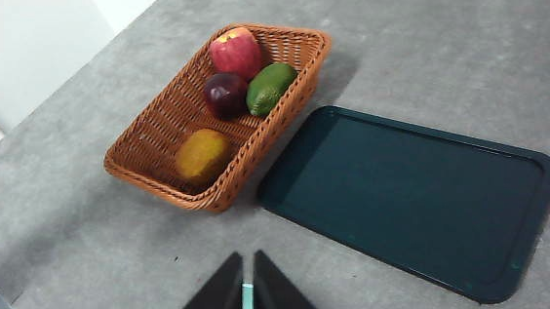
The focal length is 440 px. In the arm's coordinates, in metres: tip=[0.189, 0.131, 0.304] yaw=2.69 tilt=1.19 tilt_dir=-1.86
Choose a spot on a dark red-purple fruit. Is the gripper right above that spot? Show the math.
Dark red-purple fruit: at (225, 94)
Going straight down, the gripper lands: below the image
Gap right in the image ≈ -0.106 m
Gap up in the image ≈ 0.380 m
Image right, in the arm's axes = (cos(yaw), sin(yaw)) = (cos(2.69), sin(2.69)) = (-0.900, 0.436)
Image up, in the arm's axes = (-sin(yaw), cos(yaw)) = (-0.436, -0.900)
Move = gap right × image right + gap up × image up = -0.106 × (-0.900, 0.436) + 0.380 × (-0.436, -0.900) = (-0.070, -0.388) m
Goal = tip + move = (0.189, 0.131) + (-0.070, -0.388) = (0.119, -0.257) m
Length of the move = √((-0.070)² + (-0.388)²) = 0.394 m
Lined up (within 0.02 m)? 0.394 ≥ 0.02, so no
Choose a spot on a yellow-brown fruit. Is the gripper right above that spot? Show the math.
Yellow-brown fruit: at (201, 155)
Going straight down, the gripper lands: below the image
Gap right in the image ≈ -0.138 m
Gap up in the image ≈ 0.293 m
Image right, in the arm's axes = (cos(yaw), sin(yaw)) = (cos(2.69), sin(2.69)) = (-0.900, 0.436)
Image up, in the arm's axes = (-sin(yaw), cos(yaw)) = (-0.436, -0.900)
Move = gap right × image right + gap up × image up = -0.138 × (-0.900, 0.436) + 0.293 × (-0.436, -0.900) = (-0.004, -0.324) m
Goal = tip + move = (0.189, 0.131) + (-0.004, -0.324) = (0.185, -0.193) m
Length of the move = √((-0.004)² + (-0.324)²) = 0.324 m
Lined up (within 0.02 m)? 0.324 ≥ 0.02, so no
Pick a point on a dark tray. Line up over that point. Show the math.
Dark tray: at (413, 201)
Going straight down, the gripper lands: below the image
Gap right in the image ≈ 0.071 m
Gap up in the image ≈ 0.213 m
Image right, in the arm's axes = (cos(yaw), sin(yaw)) = (cos(2.69), sin(2.69)) = (-0.900, 0.436)
Image up, in the arm's axes = (-sin(yaw), cos(yaw)) = (-0.436, -0.900)
Move = gap right × image right + gap up × image up = 0.071 × (-0.900, 0.436) + 0.213 × (-0.436, -0.900) = (-0.157, -0.161) m
Goal = tip + move = (0.189, 0.131) + (-0.157, -0.161) = (0.032, -0.030) m
Length of the move = √((-0.157)² + (-0.161)²) = 0.225 m
Lined up already (within 0.02 m)? 0.225 ≥ 0.02, so no
